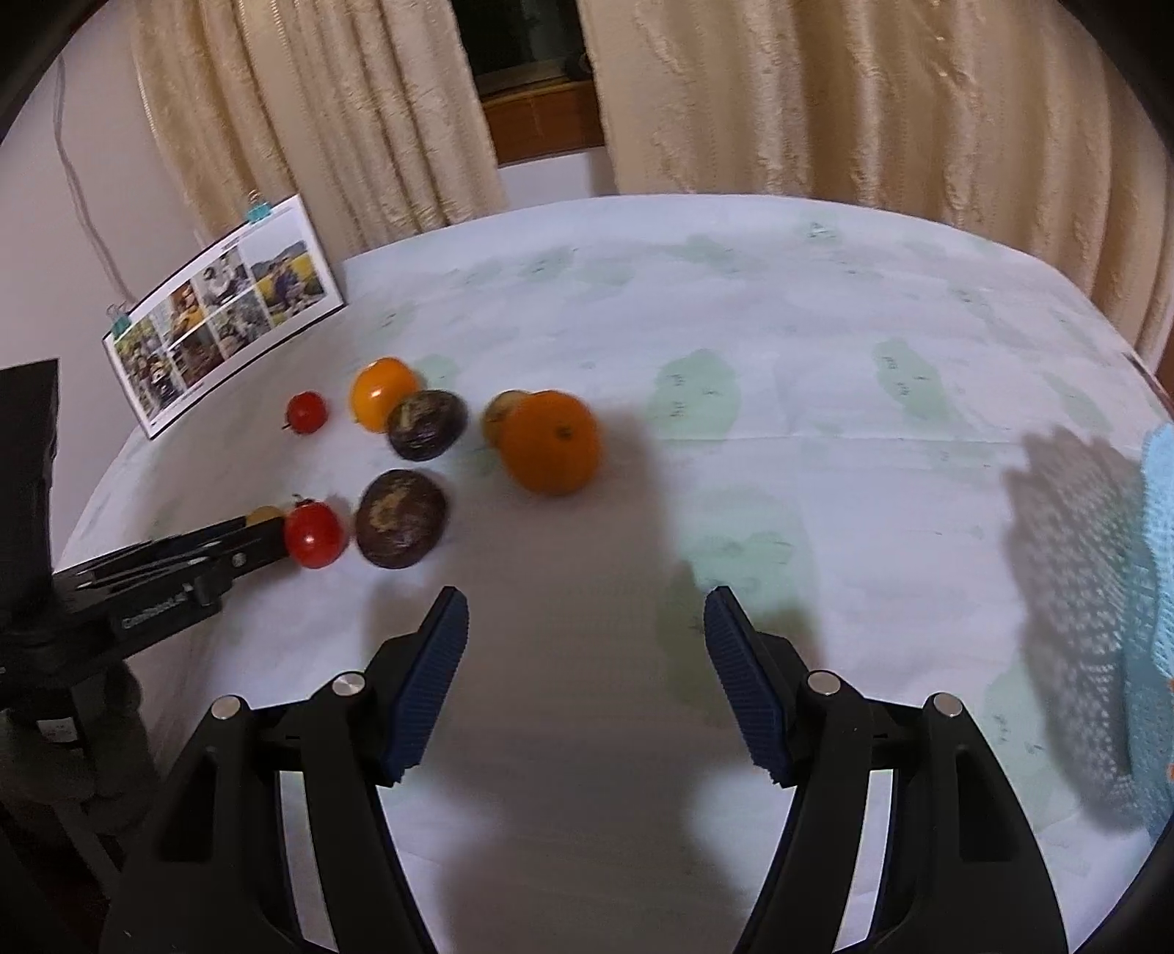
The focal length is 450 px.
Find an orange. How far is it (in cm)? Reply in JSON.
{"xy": [548, 442], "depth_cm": 16.1}
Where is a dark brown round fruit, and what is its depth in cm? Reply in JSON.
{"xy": [401, 518], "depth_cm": 16.1}
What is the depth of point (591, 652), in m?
0.135
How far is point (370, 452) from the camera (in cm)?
22.5
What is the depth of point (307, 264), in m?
0.363
